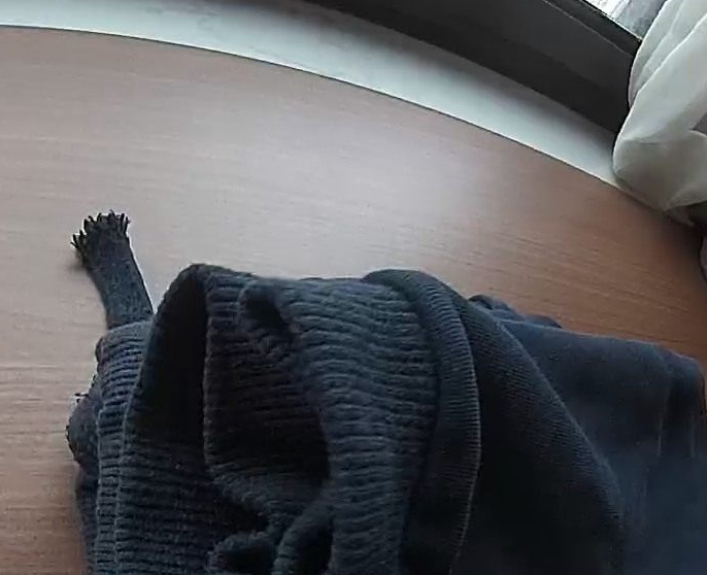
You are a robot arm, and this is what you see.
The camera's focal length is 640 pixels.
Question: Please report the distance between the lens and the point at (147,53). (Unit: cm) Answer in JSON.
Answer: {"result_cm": 29}

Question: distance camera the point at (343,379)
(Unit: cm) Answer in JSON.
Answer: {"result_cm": 9}

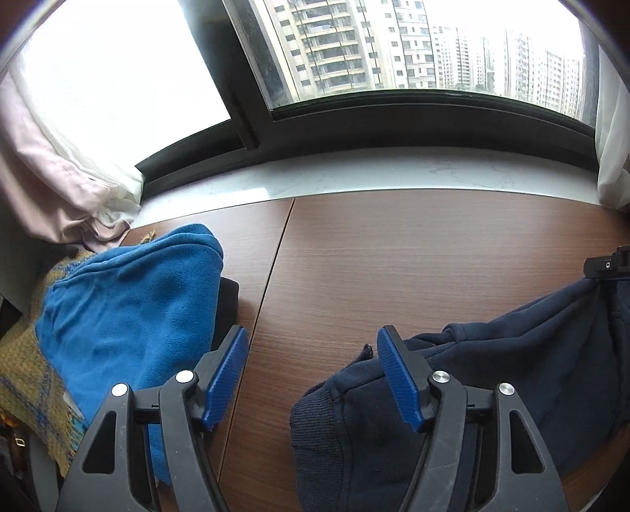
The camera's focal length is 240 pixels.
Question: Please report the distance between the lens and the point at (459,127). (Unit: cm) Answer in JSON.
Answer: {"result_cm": 29}

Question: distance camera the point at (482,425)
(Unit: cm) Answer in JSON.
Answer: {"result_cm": 6}

